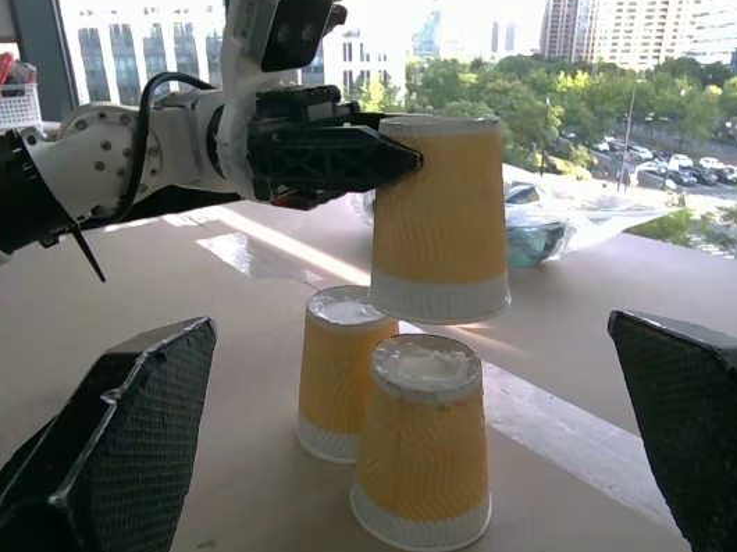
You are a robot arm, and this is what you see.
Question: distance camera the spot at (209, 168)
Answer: 327 millimetres

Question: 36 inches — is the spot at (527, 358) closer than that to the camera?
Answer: yes

